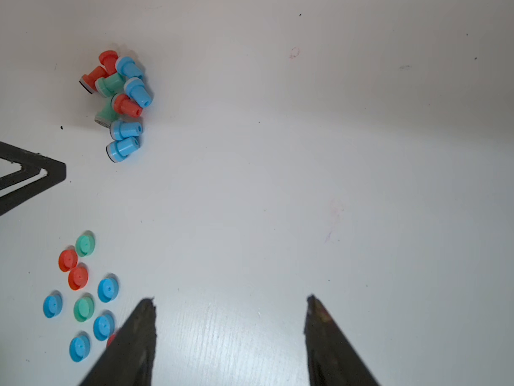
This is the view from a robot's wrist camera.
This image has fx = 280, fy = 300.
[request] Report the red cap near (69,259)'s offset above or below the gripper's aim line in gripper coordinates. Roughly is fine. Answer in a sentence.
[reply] In the end effector's frame, the vertical correction needed to align with the red cap near (69,259) is 0.20 metres down.
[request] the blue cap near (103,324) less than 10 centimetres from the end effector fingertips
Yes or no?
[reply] no
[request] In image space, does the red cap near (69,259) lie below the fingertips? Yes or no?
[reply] No.
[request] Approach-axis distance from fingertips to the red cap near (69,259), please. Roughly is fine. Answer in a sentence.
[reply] The axial distance from the jaws to the red cap near (69,259) is 0.22 metres.
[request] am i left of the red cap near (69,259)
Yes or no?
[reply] no
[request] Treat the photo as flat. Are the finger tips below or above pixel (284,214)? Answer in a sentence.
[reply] In the photo, the finger tips are below pixel (284,214).
